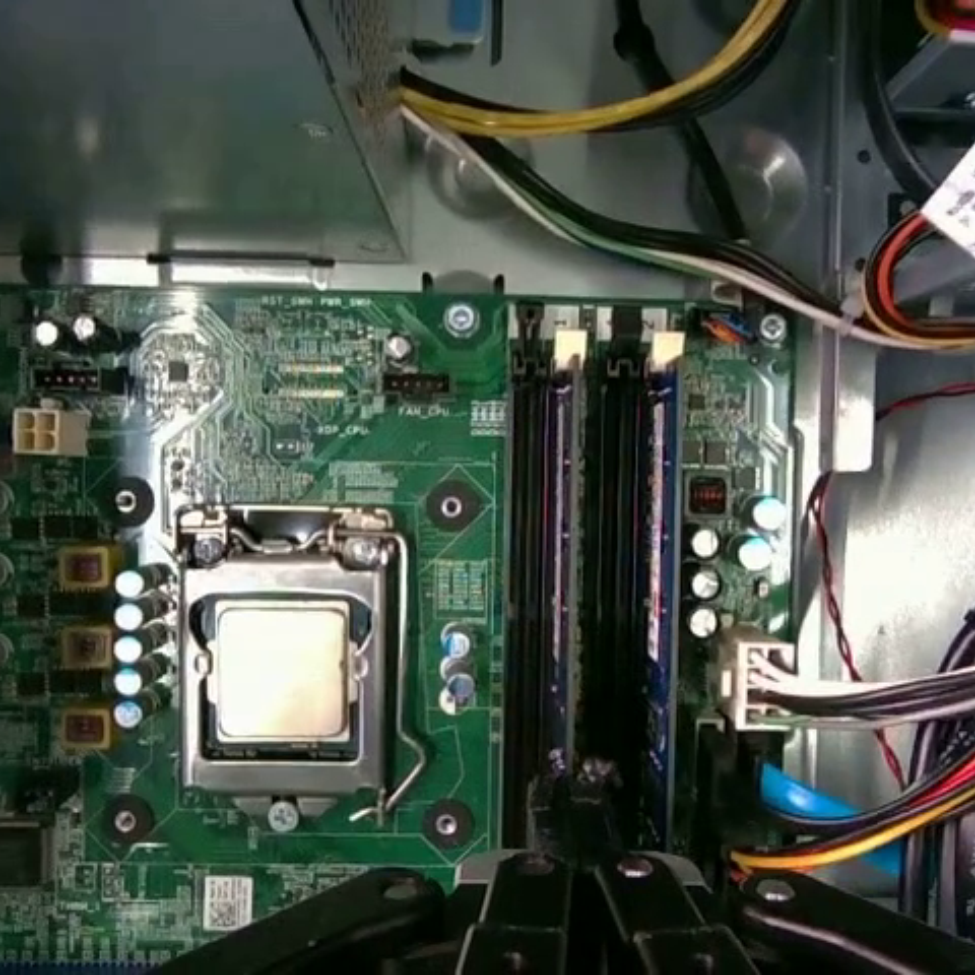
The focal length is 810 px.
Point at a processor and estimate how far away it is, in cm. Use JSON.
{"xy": [281, 673], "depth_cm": 18.2}
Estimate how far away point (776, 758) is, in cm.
18.3
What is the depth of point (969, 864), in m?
0.140
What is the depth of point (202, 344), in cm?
18.5
